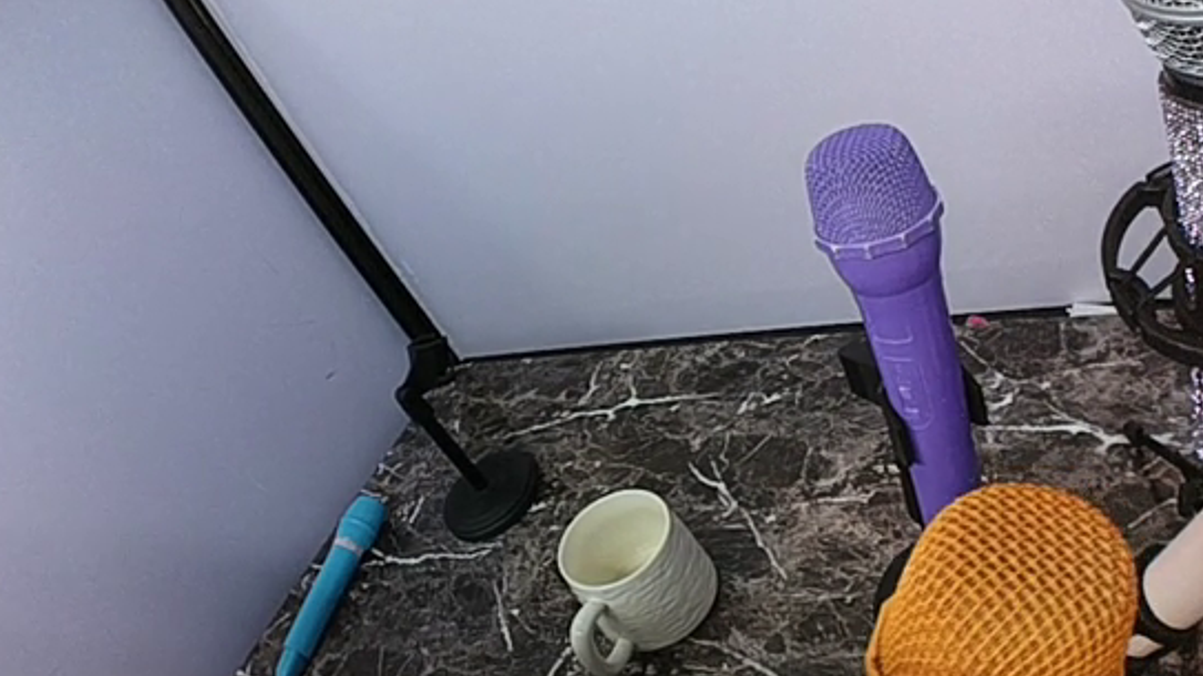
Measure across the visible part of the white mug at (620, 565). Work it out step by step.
Real size ≈ 12.1 cm
Endpoints: (587, 505), (664, 645)
Size in pixels = √((664 - 587)² + (645 - 505)²) = 160 px
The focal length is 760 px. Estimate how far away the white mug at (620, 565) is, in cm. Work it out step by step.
Depth = focal length · real size / size in pixels = 760 · 12.1 / 160 = 57.5 cm
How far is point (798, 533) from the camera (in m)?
0.567
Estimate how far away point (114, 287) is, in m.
0.736
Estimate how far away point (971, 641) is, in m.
0.106
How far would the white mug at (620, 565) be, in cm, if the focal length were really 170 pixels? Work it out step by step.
Depth = focal length · real size / size in pixels = 170 · 12.1 / 160 = 12.9 cm
